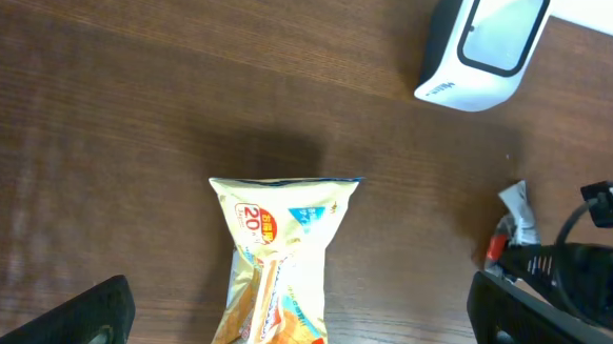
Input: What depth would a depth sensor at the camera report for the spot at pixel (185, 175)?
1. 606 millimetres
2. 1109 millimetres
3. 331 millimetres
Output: 3. 331 millimetres
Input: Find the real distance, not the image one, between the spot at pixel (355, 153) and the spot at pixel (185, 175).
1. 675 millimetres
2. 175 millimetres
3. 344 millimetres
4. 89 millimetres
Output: 2. 175 millimetres
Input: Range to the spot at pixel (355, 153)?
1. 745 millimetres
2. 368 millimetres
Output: 2. 368 millimetres
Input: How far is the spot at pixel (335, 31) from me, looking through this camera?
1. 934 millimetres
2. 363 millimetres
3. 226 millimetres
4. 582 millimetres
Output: 2. 363 millimetres
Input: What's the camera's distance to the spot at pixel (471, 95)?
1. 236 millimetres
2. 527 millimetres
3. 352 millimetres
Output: 3. 352 millimetres
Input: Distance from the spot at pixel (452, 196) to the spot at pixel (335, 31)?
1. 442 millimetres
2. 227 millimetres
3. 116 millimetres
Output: 2. 227 millimetres
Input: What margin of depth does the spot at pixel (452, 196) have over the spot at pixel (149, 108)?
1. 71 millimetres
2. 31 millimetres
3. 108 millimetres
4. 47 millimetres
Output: 1. 71 millimetres
